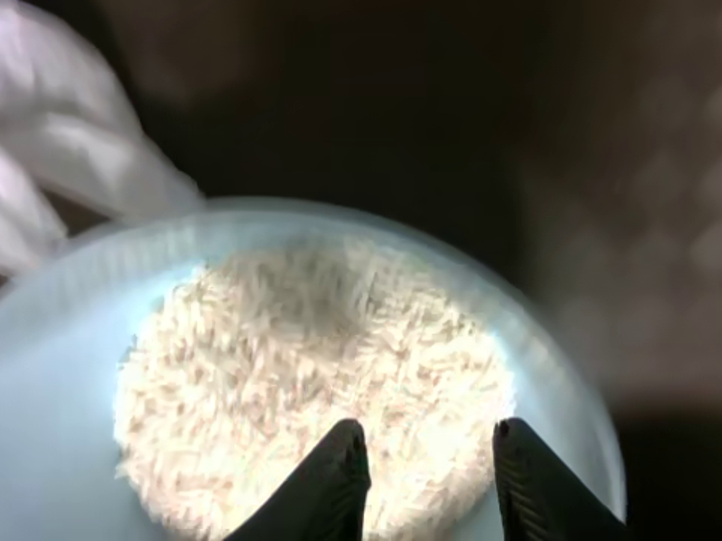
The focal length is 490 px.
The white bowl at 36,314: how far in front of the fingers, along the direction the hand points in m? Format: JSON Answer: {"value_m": 0.013}
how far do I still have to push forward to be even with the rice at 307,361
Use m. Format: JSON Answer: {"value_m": 0.025}
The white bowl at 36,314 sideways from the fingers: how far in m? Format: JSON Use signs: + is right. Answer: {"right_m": -0.078}
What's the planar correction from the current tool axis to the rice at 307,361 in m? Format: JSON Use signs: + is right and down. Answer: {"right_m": -0.029, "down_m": -0.001}
